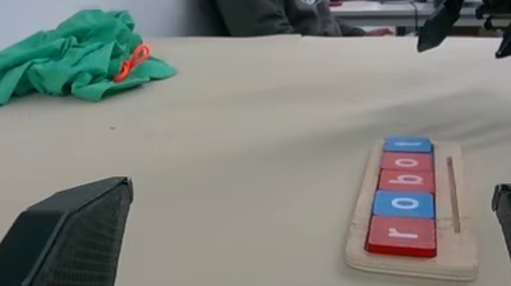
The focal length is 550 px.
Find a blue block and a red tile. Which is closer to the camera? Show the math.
Blue block: at (395, 204), depth ≈ 26.7 cm
Red tile: at (395, 237), depth ≈ 23.8 cm
Comparison: 23.8 < 26.7
Closer to the camera: red tile
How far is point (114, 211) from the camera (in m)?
0.090
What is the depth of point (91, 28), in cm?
64.1
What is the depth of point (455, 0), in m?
0.438
